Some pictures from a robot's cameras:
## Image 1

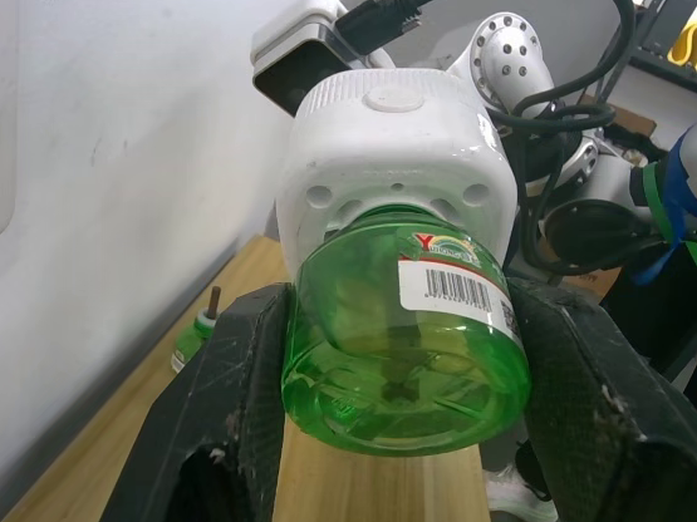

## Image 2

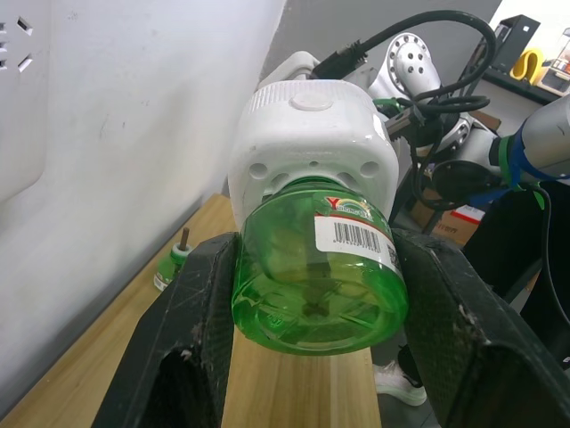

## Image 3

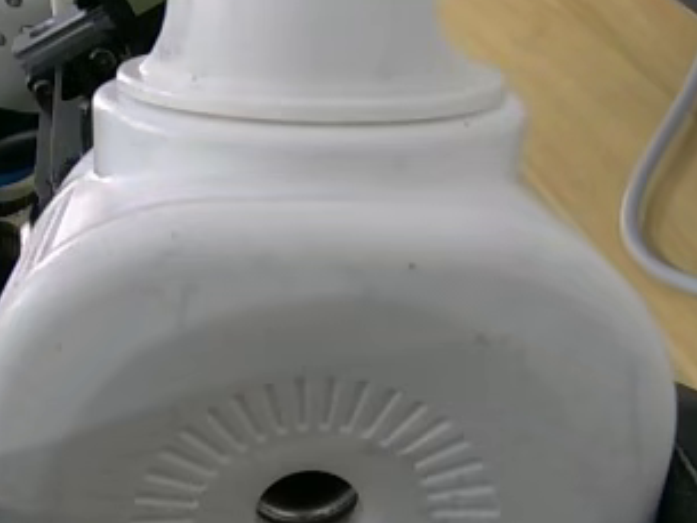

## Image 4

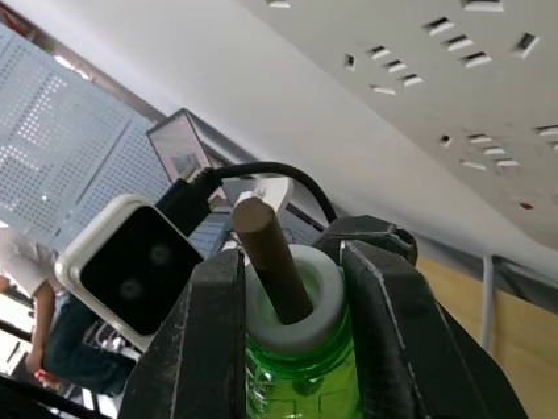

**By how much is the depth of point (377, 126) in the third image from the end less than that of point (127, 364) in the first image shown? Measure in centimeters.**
30.0 cm

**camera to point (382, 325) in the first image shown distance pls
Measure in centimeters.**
approx. 7.1 cm

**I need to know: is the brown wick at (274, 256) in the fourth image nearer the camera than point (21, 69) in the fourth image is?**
yep

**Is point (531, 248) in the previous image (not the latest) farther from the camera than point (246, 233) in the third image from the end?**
nope

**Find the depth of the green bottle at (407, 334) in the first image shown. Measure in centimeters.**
approx. 7.0 cm

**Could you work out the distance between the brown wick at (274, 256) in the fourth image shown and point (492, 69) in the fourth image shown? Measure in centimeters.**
approx. 7.5 cm

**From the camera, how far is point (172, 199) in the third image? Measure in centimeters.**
approx. 6.4 cm

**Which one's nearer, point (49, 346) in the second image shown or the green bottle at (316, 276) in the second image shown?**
the green bottle at (316, 276) in the second image shown

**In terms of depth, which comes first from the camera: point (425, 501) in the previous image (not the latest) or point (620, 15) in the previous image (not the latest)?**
point (425, 501) in the previous image (not the latest)

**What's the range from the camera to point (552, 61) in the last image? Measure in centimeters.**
approx. 10.8 cm

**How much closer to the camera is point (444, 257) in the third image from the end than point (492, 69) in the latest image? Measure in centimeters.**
4.8 cm

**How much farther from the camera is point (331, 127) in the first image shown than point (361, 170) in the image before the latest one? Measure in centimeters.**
3.6 cm

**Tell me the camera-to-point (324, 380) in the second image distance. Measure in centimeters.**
approx. 33.7 cm

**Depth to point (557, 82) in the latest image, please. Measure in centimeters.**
approx. 11.3 cm

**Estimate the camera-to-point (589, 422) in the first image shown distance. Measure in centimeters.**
approx. 6.4 cm

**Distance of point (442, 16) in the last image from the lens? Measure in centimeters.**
approx. 11.3 cm

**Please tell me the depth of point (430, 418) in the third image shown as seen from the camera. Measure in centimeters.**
approx. 6.9 cm

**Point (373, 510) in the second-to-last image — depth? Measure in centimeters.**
approx. 7.2 cm

